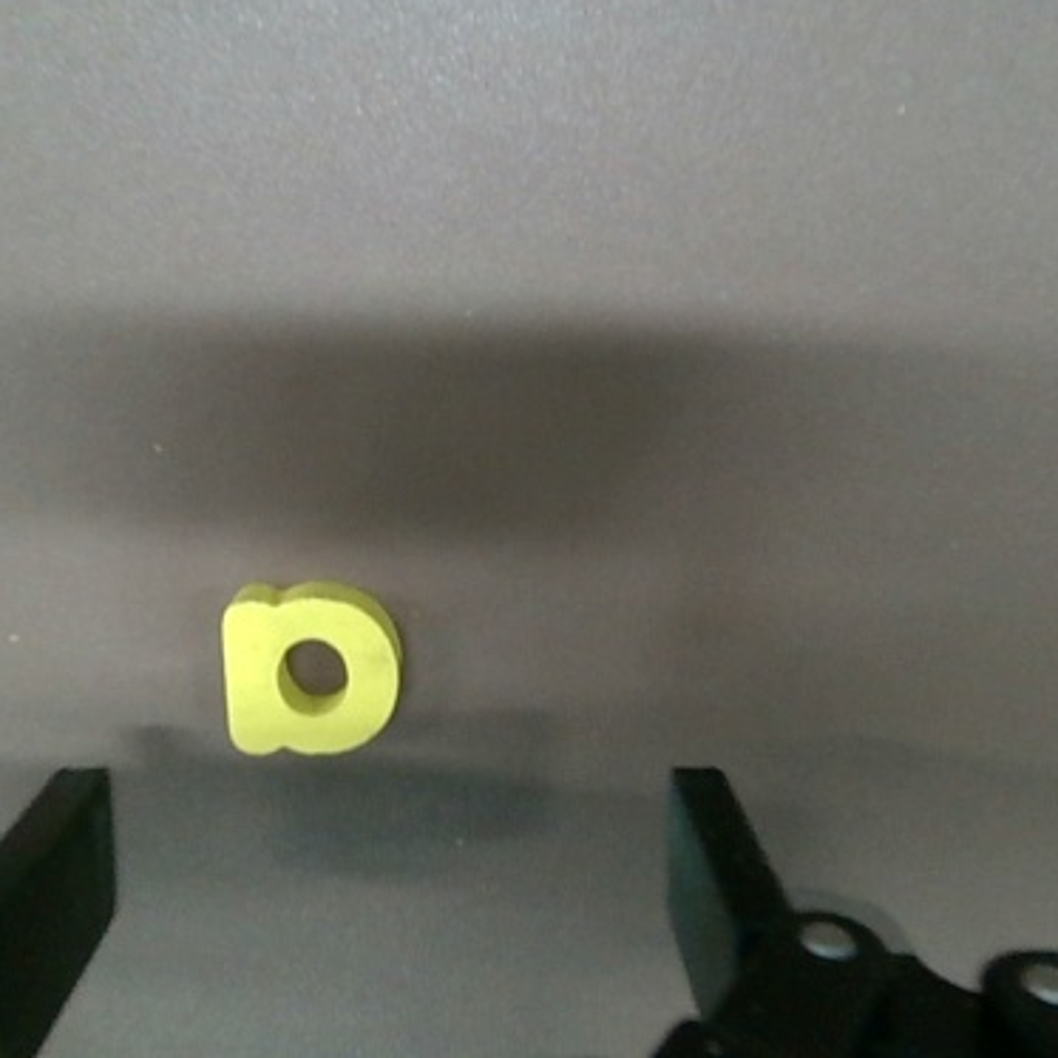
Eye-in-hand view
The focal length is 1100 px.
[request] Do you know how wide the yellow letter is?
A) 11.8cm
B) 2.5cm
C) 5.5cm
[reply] B
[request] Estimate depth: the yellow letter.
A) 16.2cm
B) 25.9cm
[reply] A
